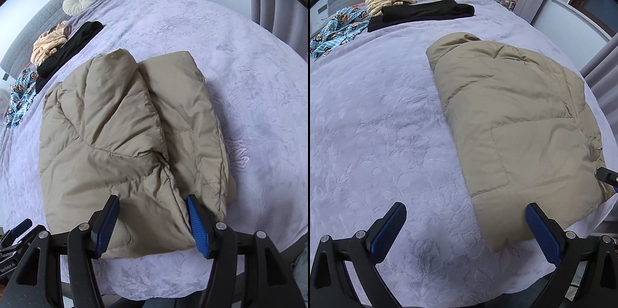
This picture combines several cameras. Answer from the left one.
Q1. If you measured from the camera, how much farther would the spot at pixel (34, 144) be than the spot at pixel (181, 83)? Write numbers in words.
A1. eleven inches

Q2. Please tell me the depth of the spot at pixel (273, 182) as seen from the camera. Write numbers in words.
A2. six inches

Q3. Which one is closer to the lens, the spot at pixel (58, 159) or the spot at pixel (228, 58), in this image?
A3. the spot at pixel (58, 159)

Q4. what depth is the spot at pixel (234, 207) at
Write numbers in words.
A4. seven inches

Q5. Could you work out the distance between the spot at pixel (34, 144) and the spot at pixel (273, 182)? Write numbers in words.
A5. twenty-seven inches

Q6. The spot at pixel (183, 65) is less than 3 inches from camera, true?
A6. no

